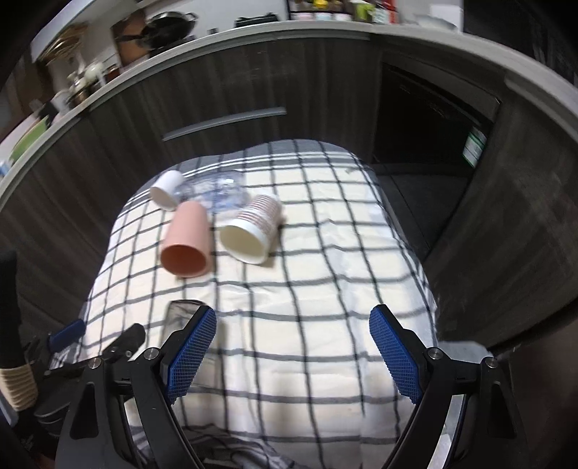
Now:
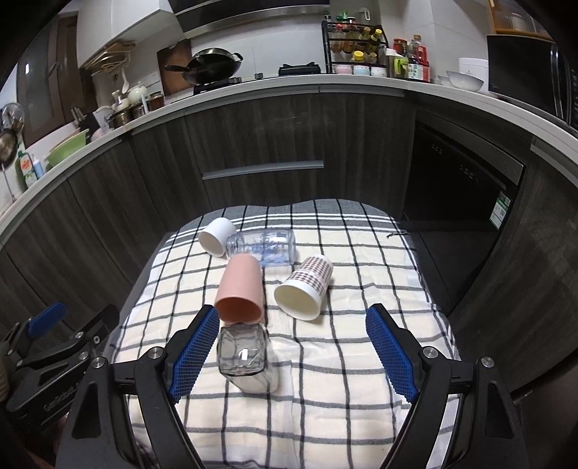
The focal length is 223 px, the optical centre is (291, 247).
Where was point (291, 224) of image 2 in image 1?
[243, 168]
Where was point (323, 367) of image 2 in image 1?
[276, 315]
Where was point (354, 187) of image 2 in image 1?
[319, 131]
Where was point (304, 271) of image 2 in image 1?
[247, 210]
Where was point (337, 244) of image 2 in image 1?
[291, 182]
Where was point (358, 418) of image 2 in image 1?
[318, 372]
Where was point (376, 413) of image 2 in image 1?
[338, 366]
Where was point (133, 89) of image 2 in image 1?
[89, 67]
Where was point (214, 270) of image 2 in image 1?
[166, 224]
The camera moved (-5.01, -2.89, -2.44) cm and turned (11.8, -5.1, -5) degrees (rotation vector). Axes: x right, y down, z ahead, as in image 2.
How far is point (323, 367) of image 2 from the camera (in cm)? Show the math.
Same point in image 1: (276, 315)
Lens distortion: too large to triangulate
Depth by eye: about 27.2 cm
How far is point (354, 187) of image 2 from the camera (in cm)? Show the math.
Same point in image 1: (319, 131)
Lens distortion: too large to triangulate
Depth by eye: about 101.3 cm
